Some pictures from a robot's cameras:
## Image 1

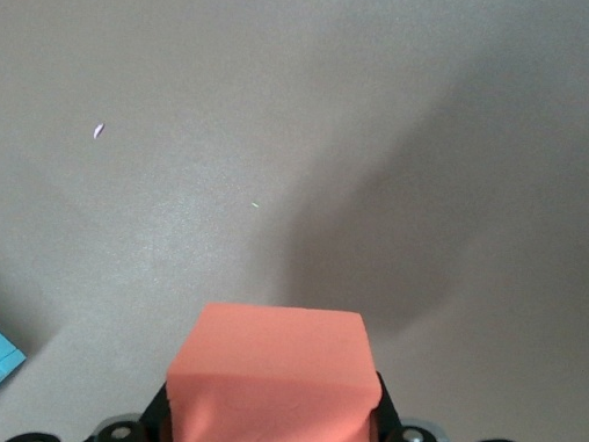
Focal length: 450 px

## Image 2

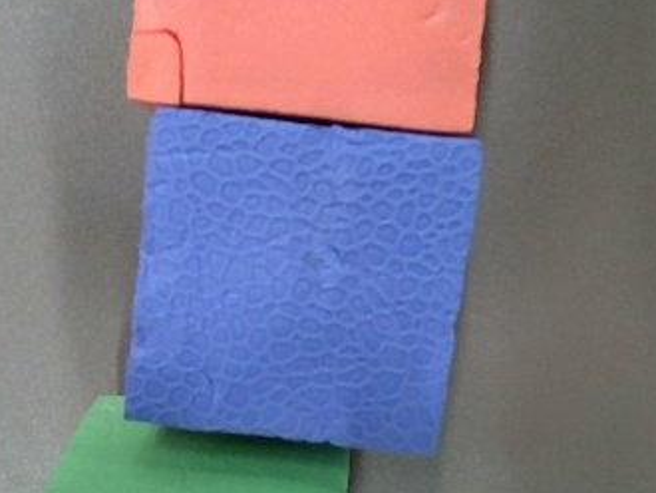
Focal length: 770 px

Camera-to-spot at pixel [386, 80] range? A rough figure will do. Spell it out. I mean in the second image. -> One hundred thirty-eight millimetres.
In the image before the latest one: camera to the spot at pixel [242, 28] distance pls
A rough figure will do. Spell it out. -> Two hundred thirty millimetres.
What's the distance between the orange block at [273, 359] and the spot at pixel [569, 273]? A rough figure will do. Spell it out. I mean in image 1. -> One hundred ninety-eight millimetres.
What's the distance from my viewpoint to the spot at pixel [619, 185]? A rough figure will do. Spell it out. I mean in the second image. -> Two hundred eight millimetres.
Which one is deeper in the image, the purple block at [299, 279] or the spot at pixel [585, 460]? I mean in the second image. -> The spot at pixel [585, 460].
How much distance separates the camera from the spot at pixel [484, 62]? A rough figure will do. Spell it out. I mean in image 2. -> Two hundred millimetres.
